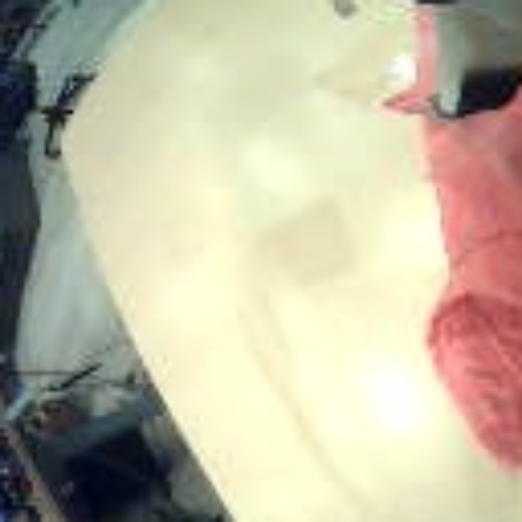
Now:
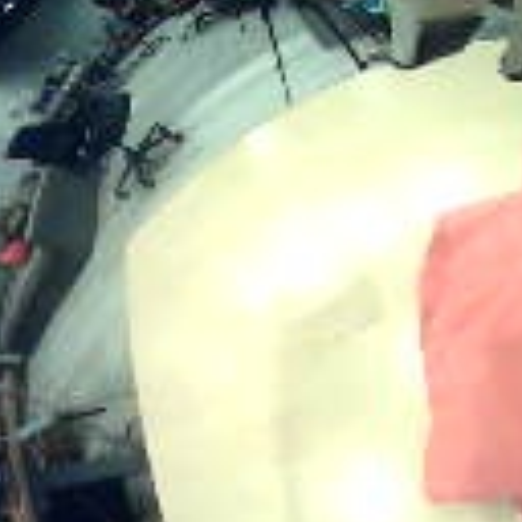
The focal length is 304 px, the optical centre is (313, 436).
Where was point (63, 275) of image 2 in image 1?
[17, 257]
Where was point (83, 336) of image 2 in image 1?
[57, 304]
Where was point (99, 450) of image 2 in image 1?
[104, 405]
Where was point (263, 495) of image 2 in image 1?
[320, 340]
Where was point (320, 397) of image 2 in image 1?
[384, 160]
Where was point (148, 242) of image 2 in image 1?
[87, 121]
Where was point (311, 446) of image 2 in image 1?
[388, 234]
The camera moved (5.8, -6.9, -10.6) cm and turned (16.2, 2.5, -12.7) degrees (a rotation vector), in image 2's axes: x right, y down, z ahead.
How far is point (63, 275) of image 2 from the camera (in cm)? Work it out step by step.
In image 1: (17, 257)
Lens distortion: too large to triangulate
Estimated depth ≈ 221.3 cm
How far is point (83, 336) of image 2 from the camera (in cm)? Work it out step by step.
In image 1: (57, 304)
Lens distortion: too large to triangulate
Estimated depth ≈ 207.2 cm
